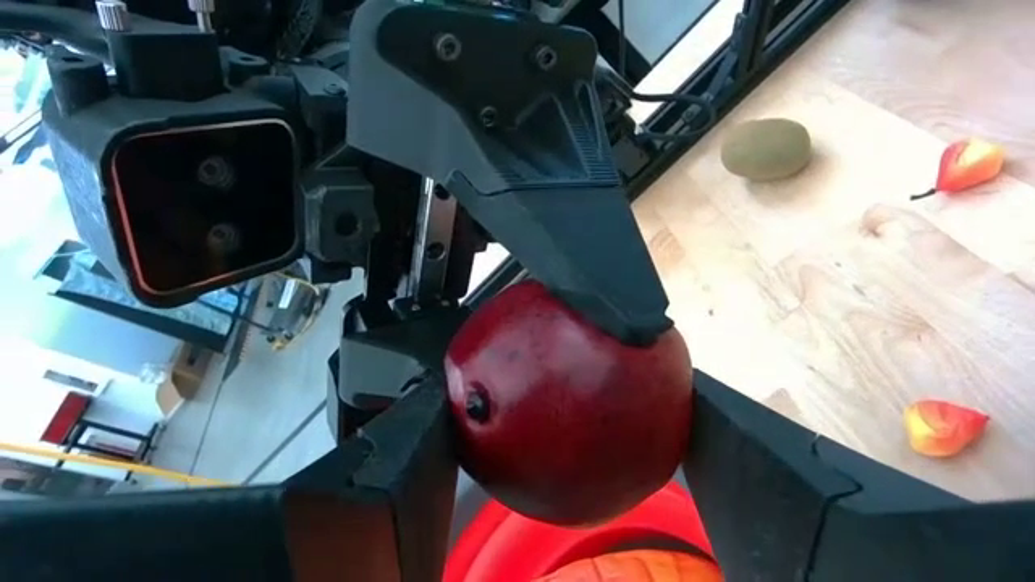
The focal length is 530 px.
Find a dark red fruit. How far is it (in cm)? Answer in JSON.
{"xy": [565, 403], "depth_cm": 8.2}
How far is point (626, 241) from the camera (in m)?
0.09
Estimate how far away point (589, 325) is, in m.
0.09
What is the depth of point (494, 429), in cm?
8.5
